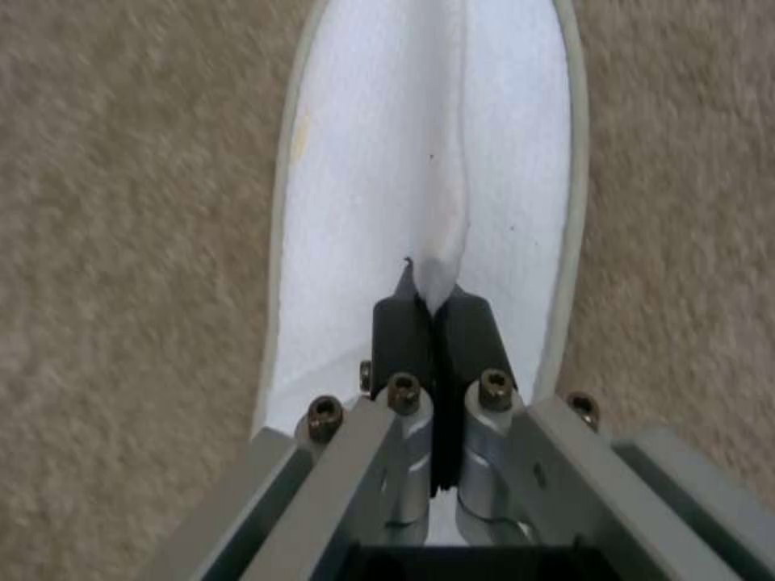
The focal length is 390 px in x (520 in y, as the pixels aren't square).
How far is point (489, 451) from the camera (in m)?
0.087
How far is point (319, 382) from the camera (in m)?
0.143
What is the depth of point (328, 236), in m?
0.153
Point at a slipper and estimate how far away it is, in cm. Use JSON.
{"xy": [434, 138], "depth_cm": 14.0}
